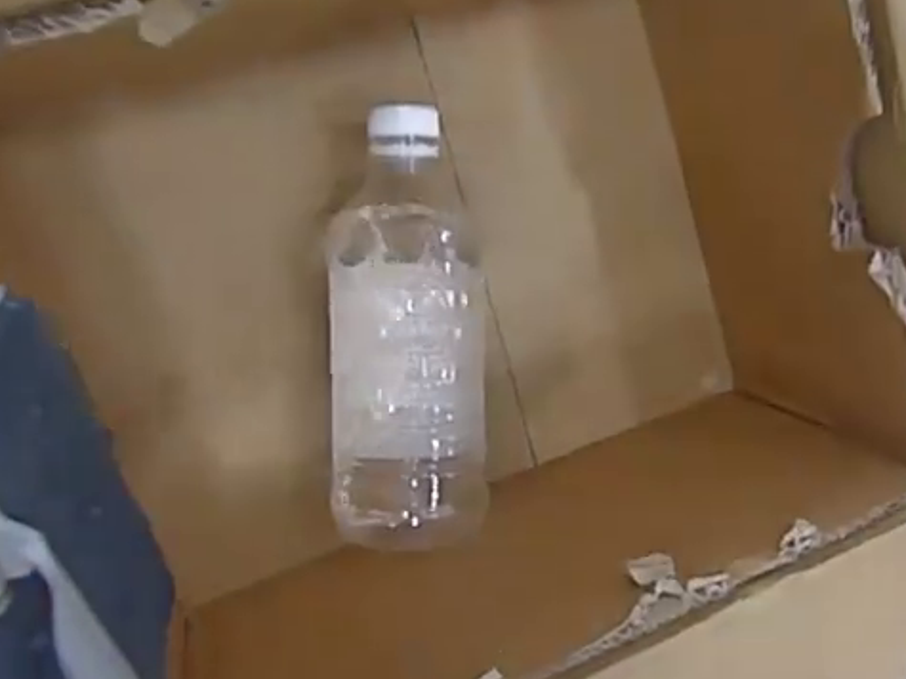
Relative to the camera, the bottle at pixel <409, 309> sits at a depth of 35.1cm.
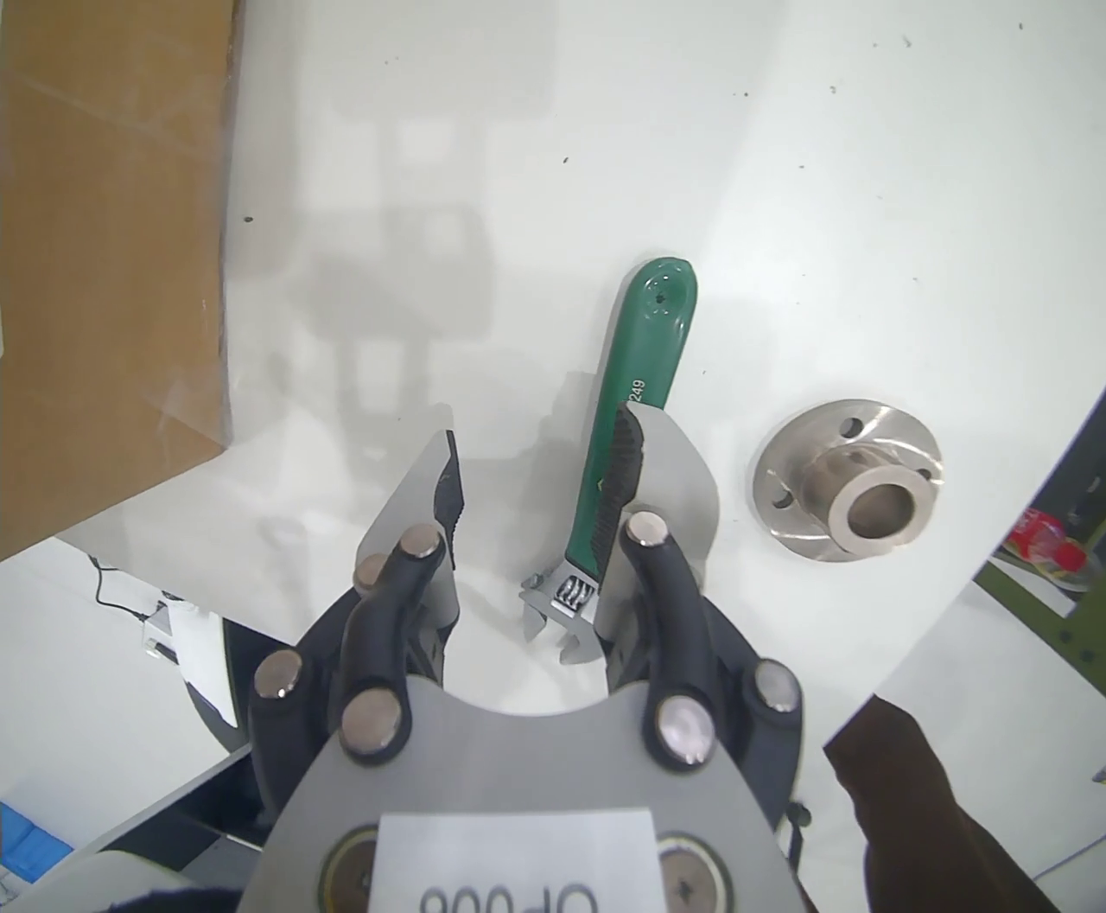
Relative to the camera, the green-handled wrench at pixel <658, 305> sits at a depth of 12.3cm.
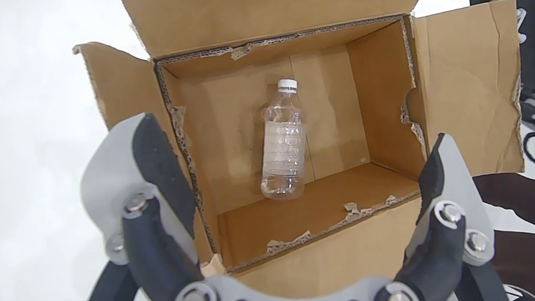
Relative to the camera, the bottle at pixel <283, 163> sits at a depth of 38.6cm.
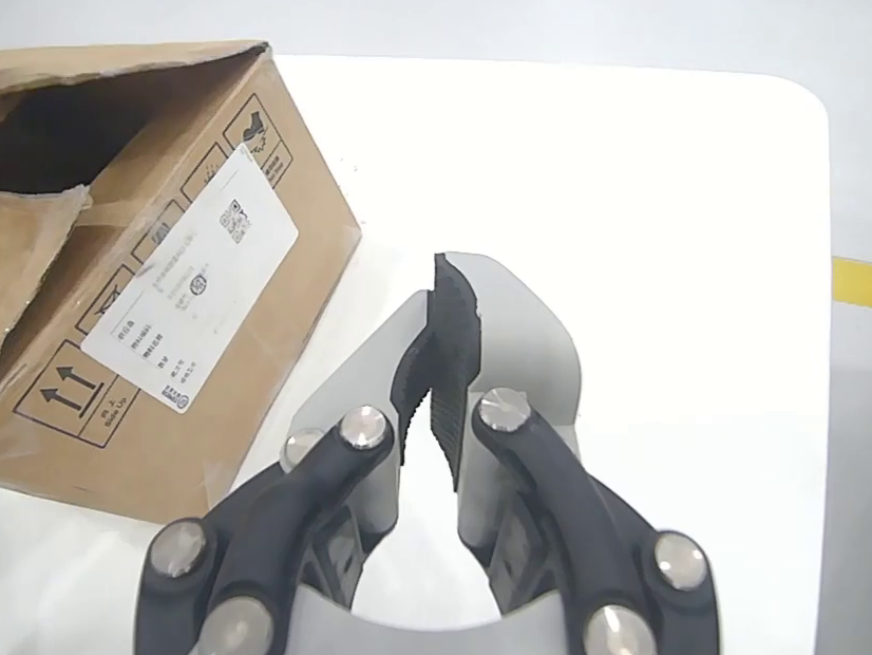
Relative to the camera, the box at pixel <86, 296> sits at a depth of 21.0cm.
